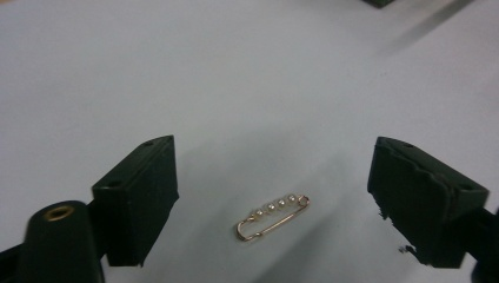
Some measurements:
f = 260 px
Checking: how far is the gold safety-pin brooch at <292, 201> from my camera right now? 13.0 cm
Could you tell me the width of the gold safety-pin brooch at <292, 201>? 1.1 cm
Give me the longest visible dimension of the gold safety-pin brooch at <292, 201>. 3.9 cm
